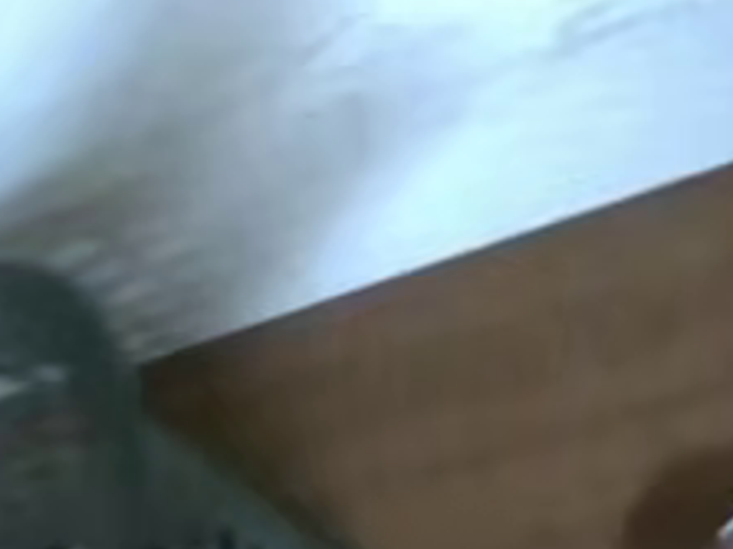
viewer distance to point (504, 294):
55.4 cm
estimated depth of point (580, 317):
53.2 cm
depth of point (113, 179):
47.2 cm
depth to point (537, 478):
51.0 cm
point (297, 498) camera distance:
56.2 cm
